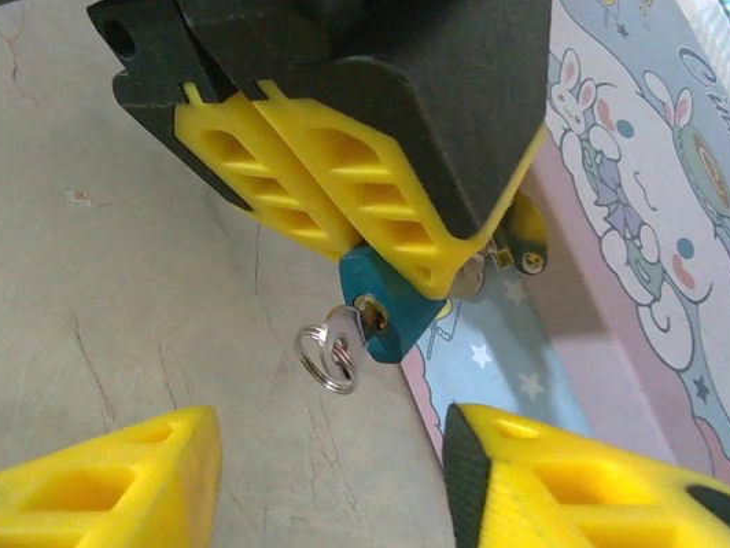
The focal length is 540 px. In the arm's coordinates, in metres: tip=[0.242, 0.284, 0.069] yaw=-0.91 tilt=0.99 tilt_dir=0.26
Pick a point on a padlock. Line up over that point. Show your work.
Padlock: at (384, 305)
Going straight down, the gripper lands at: (215, 447)
Gap right in the image ~ 0.007 m
Gap up in the image ~ 0.021 m
Image right, in the arm's axes = (cos(yaw), sin(yaw)) = (cos(-0.91), sin(-0.91)) = (0.614, -0.790)
Image up, in the arm's axes = (-sin(yaw), cos(yaw)) = (0.790, 0.614)
Move = gap right * image right + gap up * image up = 0.007 * (0.614, -0.790) + 0.021 * (0.790, 0.614) = (0.021, 0.007) m
New position = tip + move = (0.242, 0.284) + (0.021, 0.007) = (0.263, 0.291) m
Distance to move = sqrt(0.021**2 + 0.007**2) = 0.022 m
Already lined up (within 0.02 m)? 0.022 >= 0.02, so no
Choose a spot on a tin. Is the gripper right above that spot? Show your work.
Tin: at (662, 175)
Going straight down, the gripper lands at: (215, 447)
Gap right in the image ~ 0.097 m
Gap up in the image ~ 0.069 m
Image right, in the arm's axes = (cos(yaw), sin(yaw)) = (cos(-0.91), sin(-0.91)) = (0.614, -0.790)
Image up, in the arm's axes = (-sin(yaw), cos(yaw)) = (0.790, 0.614)
Move = gap right * image right + gap up * image up = 0.097 * (0.614, -0.790) + 0.069 * (0.790, 0.614) = (0.114, -0.034) m
New position = tip + move = (0.242, 0.284) + (0.114, -0.034) = (0.356, 0.250) m
Distance to move = sqrt(0.114**2 + (-0.034)**2) = 0.119 m
Lined up (within 0.02 m)? 0.119 >= 0.02, so no
